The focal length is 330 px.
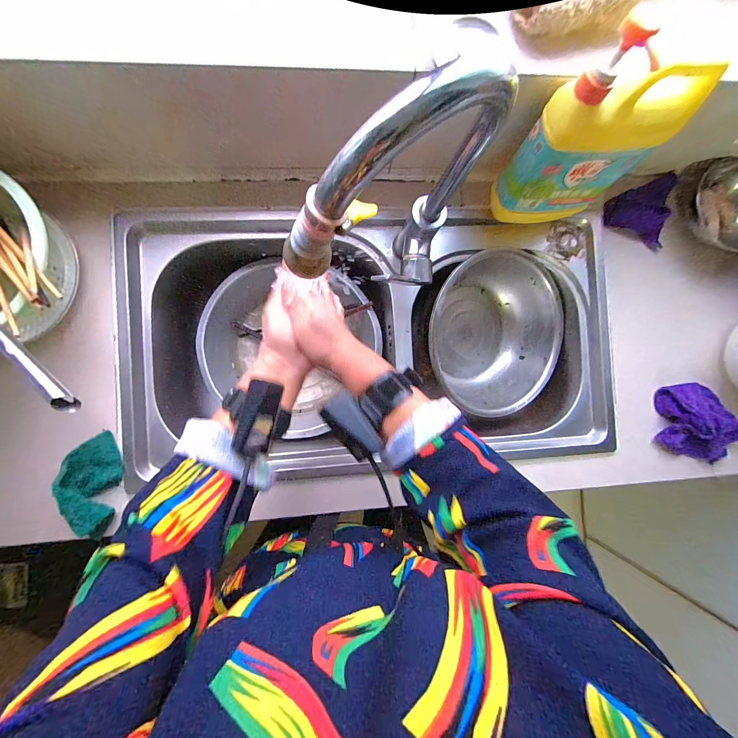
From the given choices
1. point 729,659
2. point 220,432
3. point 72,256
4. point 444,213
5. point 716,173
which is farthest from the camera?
point 729,659

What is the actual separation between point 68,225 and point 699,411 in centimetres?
97.9

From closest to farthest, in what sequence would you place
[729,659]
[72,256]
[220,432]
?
[220,432] → [72,256] → [729,659]

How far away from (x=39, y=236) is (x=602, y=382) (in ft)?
2.632

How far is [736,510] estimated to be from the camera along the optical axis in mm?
851

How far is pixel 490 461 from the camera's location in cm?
29.6

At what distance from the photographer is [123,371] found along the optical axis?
47.2 centimetres

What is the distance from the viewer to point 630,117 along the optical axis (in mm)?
345

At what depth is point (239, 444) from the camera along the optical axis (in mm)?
297

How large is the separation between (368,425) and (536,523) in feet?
0.516

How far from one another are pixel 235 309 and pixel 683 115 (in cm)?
63.5

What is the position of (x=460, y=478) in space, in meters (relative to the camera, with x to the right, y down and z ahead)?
(0.080, 0.096, 0.293)

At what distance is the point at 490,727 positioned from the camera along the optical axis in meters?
0.158

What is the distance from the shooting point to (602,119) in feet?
1.130

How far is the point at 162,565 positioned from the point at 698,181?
2.764 feet

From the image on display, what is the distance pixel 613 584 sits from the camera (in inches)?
45.71

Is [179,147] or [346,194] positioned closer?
[346,194]

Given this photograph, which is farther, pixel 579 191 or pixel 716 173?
pixel 716 173

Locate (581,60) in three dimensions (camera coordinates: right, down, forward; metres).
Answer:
(0.208, -0.302, 0.328)

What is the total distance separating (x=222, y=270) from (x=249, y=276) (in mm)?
45

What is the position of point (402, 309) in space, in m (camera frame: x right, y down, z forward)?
(0.054, -0.094, 0.531)

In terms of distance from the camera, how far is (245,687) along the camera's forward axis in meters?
0.175

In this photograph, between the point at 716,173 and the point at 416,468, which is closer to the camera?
the point at 416,468
